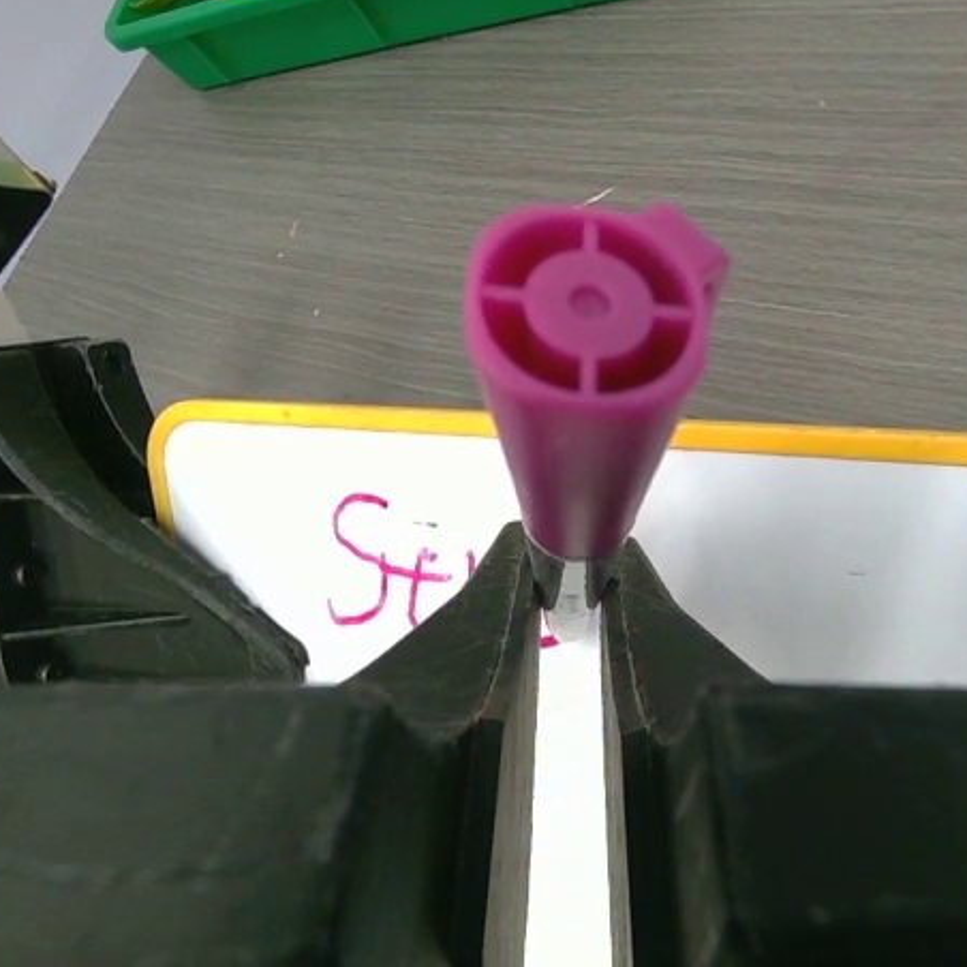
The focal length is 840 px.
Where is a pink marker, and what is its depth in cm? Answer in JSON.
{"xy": [591, 302], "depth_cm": 5.3}
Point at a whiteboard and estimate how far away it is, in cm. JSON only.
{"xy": [848, 565], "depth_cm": 16.9}
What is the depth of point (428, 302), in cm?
41.7
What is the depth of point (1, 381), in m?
0.22
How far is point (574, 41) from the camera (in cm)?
44.9
